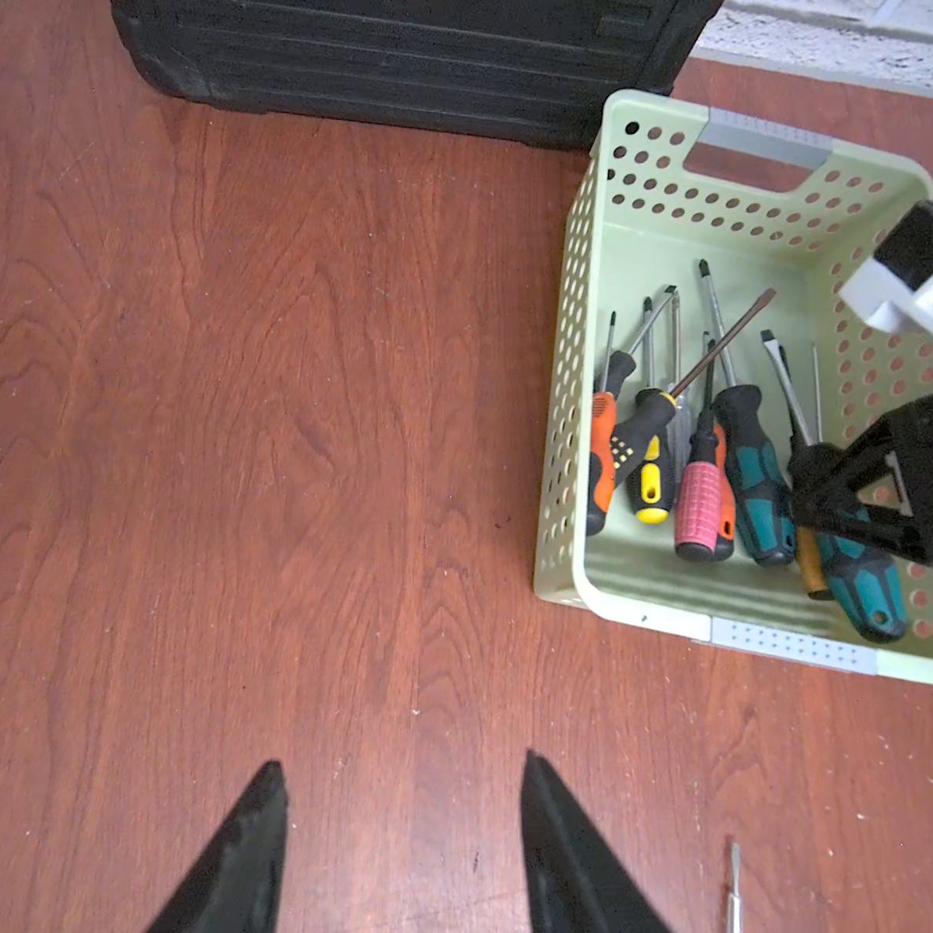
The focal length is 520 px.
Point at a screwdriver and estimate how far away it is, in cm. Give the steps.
Pixel: (759, 487)
Edges: (735, 383), (775, 564)
Apparent span = √((775 - 735)² + (564 - 383)²) = 185 px
Real span ≈ 11.2 cm
Distance from the camera = focal length · real span / apparent span = 520 · 11.2 / 185 = 31.5 cm
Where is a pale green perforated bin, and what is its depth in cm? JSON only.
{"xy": [655, 218], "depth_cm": 39.3}
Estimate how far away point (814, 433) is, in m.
0.36
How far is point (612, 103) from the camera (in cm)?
31.9
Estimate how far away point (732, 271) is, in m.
0.40
